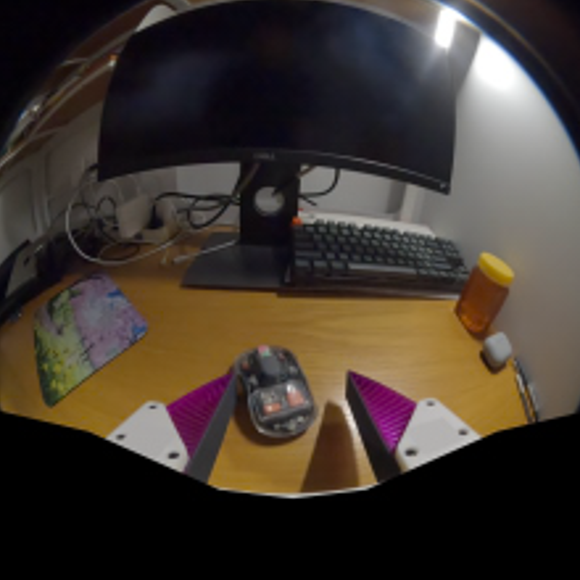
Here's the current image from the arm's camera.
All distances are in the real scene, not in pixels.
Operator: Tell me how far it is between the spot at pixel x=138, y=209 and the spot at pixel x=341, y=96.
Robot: 450 mm
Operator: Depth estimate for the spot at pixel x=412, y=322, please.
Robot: 299 mm
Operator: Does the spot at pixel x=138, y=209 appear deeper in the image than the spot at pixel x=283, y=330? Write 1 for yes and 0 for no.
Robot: 1
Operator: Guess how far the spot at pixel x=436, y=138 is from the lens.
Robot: 227 mm
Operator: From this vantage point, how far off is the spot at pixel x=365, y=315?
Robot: 308 mm
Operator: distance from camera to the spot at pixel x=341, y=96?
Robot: 205 mm
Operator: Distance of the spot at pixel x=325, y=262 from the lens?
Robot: 318 mm
